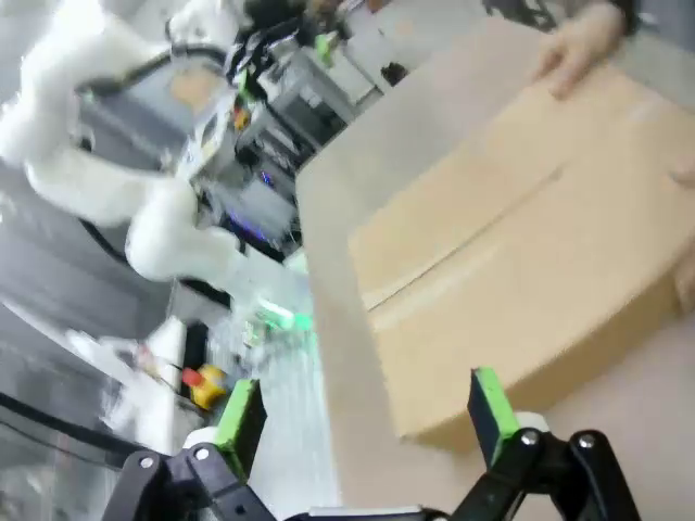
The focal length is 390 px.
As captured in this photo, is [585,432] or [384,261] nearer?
[585,432]

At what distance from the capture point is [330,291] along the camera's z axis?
1.928ft

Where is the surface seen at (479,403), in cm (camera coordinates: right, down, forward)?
(4.6, 4.6, 12.6)

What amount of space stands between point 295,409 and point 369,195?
413 mm

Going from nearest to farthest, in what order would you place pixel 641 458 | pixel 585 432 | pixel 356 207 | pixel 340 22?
pixel 585 432, pixel 641 458, pixel 340 22, pixel 356 207

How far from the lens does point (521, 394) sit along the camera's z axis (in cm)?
26.0

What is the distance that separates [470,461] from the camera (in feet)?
1.057

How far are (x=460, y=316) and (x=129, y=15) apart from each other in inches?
191.93

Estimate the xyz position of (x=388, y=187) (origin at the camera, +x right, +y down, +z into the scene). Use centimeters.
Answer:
(6.5, -13.4, 62.3)

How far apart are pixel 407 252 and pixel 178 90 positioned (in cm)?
283.1

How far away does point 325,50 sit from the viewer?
344 mm

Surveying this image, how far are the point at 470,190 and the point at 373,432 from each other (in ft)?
0.907

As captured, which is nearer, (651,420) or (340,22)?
(651,420)

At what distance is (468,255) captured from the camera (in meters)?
0.320

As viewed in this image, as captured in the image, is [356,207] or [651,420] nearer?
[651,420]

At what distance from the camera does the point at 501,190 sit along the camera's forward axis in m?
0.329

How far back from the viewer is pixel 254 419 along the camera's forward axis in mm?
130

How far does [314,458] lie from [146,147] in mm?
4738

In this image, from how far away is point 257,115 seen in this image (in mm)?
1902

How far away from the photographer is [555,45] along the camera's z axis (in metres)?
0.324

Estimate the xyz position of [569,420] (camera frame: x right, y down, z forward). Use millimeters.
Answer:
(189, 129, 282)

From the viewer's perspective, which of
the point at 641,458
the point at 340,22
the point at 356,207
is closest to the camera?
the point at 641,458

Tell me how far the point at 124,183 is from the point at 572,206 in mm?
679
